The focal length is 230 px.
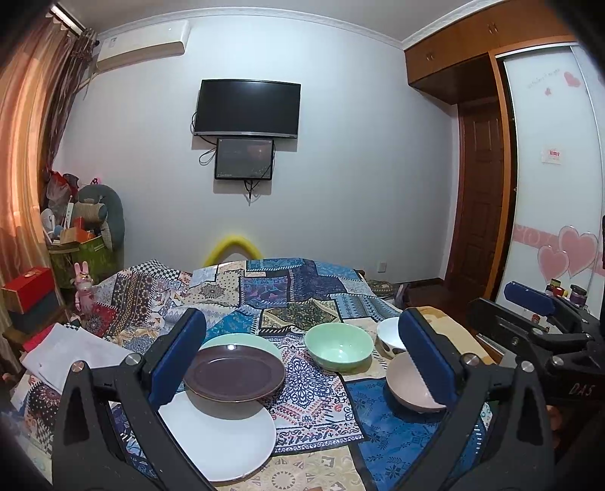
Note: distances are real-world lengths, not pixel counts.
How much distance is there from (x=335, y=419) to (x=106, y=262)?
1.676 metres

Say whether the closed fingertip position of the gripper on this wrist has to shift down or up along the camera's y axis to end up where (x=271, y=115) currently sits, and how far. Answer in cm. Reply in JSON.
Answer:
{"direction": "up", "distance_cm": 92.5}

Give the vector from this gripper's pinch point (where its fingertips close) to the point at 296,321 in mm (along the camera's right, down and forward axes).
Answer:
(-18, 171, 458)

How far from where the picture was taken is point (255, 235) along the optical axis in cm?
167.1

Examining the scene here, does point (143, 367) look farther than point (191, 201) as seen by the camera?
No

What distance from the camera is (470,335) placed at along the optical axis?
0.435 metres

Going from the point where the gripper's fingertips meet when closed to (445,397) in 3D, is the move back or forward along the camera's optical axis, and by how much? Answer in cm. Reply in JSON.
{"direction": "back", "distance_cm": 7.3}

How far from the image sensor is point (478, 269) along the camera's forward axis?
1.727 metres

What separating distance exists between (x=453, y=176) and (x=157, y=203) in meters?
2.756

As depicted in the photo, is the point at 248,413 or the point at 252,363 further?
the point at 252,363

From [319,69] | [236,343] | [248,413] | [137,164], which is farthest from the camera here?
[319,69]

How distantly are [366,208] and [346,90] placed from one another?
101.3 centimetres

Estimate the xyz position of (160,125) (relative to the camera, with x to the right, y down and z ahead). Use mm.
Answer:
(-1034, -860, 1290)

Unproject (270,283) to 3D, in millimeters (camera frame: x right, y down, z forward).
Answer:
(-128, 153, 899)

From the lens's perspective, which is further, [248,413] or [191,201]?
[191,201]

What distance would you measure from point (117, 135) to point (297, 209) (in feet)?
5.149

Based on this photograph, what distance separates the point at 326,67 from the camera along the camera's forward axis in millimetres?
1474

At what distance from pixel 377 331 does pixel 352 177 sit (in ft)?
4.836

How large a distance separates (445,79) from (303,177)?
5.209 ft

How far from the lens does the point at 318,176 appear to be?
1.687 metres

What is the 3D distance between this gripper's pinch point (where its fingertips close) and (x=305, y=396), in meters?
0.300

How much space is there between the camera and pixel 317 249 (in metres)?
1.827

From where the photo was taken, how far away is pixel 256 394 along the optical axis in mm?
308

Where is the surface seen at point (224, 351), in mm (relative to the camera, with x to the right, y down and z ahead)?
(-165, 226, 434)

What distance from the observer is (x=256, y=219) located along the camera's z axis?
1.648 metres

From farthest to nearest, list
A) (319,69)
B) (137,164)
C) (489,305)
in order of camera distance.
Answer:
1. (319,69)
2. (137,164)
3. (489,305)

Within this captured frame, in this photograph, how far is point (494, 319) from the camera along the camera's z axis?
3.39 inches
